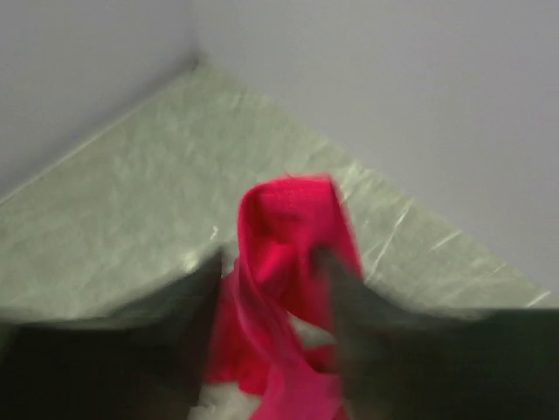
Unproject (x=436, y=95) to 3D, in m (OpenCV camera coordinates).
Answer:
(0.190, -0.143, 0.434)

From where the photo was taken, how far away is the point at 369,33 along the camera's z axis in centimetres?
44.1

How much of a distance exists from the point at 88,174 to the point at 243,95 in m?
0.34

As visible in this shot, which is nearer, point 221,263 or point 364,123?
point 221,263

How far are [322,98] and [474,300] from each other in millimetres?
403

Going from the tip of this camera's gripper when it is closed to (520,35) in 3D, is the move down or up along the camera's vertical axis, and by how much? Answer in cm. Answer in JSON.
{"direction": "up", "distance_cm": 18.4}

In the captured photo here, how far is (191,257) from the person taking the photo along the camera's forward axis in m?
0.55

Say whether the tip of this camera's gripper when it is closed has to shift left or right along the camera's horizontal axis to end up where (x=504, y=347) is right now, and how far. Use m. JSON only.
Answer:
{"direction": "right", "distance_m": 0.025}

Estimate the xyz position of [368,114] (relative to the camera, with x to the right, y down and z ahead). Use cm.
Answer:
(12.9, -14.8, 54.1)

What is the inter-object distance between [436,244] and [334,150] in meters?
0.24

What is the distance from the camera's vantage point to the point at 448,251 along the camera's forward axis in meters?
0.55

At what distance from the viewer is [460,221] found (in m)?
0.56

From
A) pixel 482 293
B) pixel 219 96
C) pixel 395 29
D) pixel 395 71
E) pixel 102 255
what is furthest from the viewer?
pixel 219 96

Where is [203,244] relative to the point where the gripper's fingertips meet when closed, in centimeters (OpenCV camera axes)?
(-13.1, 4.1, 41.3)

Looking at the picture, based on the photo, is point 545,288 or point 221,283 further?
point 545,288

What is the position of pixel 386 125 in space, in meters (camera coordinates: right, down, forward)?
(0.155, -0.128, 0.531)

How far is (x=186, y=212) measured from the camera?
23.29 inches

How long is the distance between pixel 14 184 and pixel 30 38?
0.882 ft

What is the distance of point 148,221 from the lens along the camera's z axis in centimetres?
58.3

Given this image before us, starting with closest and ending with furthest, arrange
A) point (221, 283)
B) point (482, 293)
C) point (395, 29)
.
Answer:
point (221, 283) < point (395, 29) < point (482, 293)

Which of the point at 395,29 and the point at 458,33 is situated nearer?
the point at 458,33

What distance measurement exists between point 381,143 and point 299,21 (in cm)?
22.8

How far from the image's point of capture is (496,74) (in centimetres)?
36.5

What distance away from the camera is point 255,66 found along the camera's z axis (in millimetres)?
671

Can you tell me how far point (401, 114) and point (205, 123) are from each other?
0.38 metres

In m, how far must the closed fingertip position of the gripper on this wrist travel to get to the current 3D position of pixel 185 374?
0.08

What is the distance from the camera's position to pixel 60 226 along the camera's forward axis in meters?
0.58
